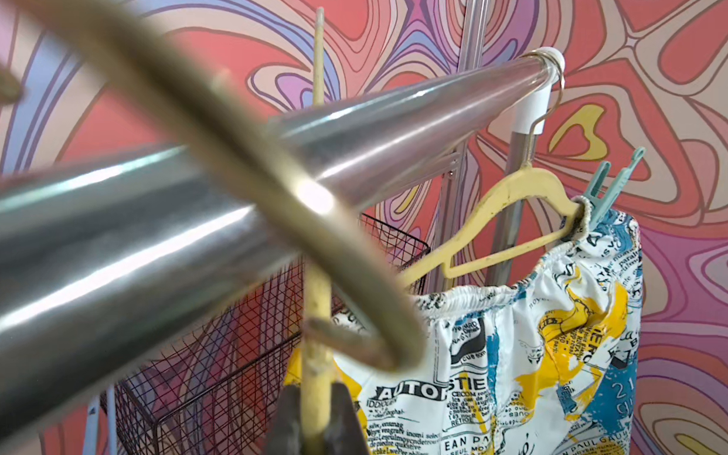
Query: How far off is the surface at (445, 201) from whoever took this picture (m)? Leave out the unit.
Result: 0.940
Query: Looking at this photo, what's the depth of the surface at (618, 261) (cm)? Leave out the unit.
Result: 36.7
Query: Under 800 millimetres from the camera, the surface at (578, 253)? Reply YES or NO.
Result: YES
